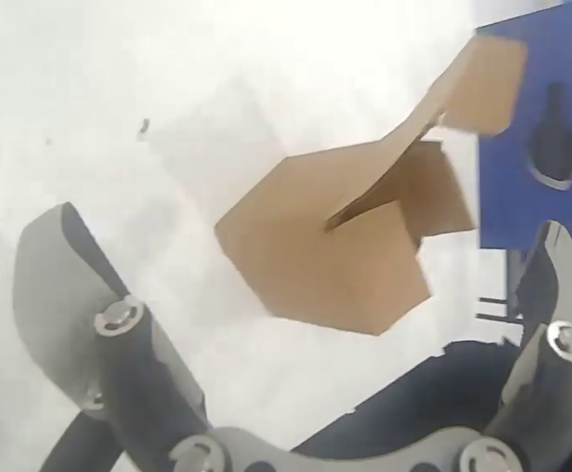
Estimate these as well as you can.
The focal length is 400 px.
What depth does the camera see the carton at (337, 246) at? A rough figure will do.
about 19cm
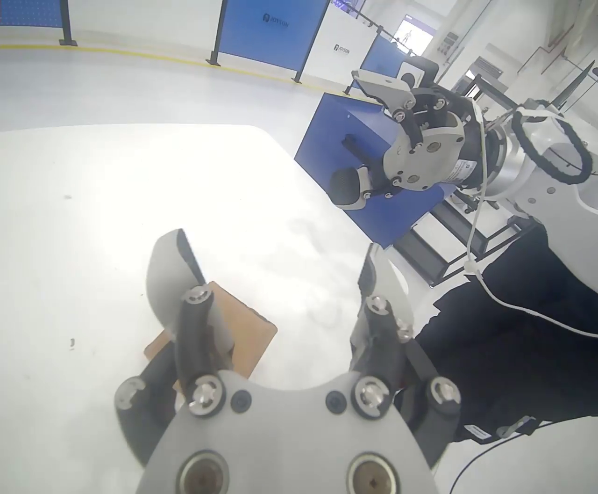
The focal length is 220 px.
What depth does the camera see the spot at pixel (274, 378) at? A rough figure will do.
about 27cm
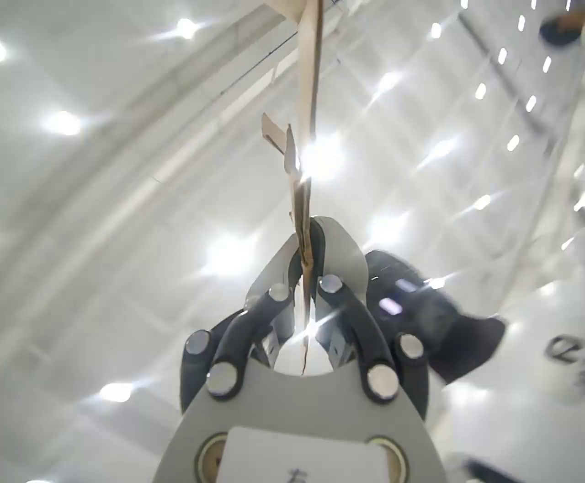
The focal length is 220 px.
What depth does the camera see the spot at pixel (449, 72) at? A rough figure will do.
about 362cm
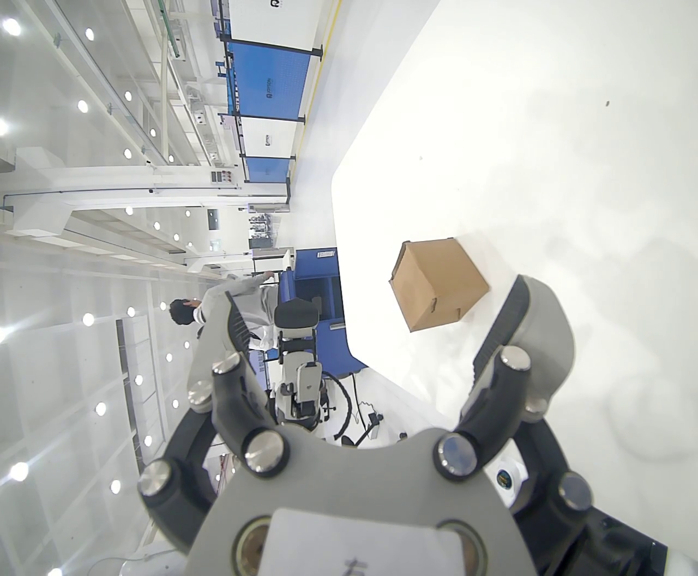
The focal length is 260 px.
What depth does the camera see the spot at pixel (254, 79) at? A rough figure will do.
about 349cm
